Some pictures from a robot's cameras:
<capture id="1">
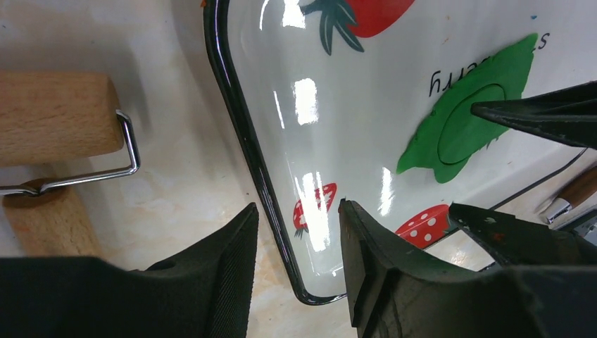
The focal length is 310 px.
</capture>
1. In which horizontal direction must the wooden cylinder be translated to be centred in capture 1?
Right.
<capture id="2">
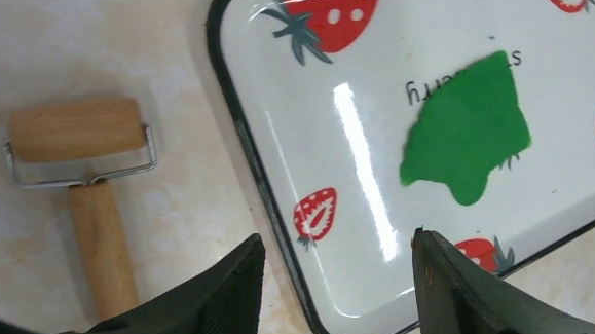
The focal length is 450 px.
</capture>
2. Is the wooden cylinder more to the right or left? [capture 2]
Left.
